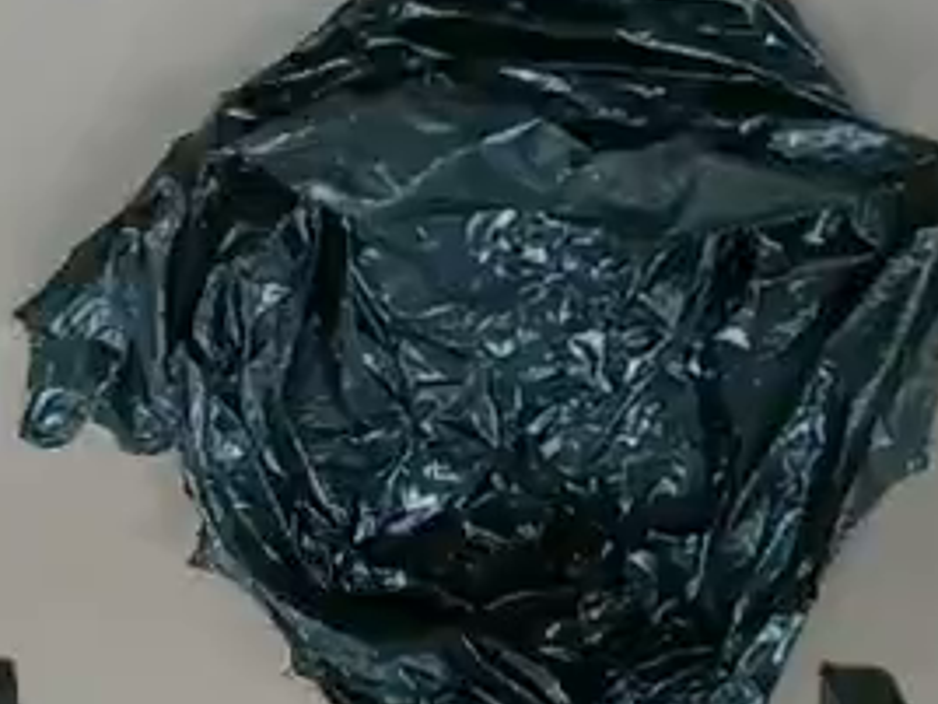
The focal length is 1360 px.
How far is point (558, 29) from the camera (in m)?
0.54
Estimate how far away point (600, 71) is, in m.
0.54
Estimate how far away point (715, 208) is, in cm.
48.9
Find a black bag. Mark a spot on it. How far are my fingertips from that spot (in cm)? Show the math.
Where the fingertips would meet: pixel (428, 688), depth ≈ 15.6 cm
Black bag: pixel (537, 316), depth ≈ 59.9 cm
Forward = object depth - fingertip depth = 59.9 - 15.6 = 44.3 cm
Right of the fingertips ≈ 2.5 cm
Down from the fingertips ≈ -2.0 cm
Distance = sqrt(forward^2 + right^2 + down^2) = sqrt(44.3^2 + 2.5^2 + (-2.0)^2) = 44.4 cm
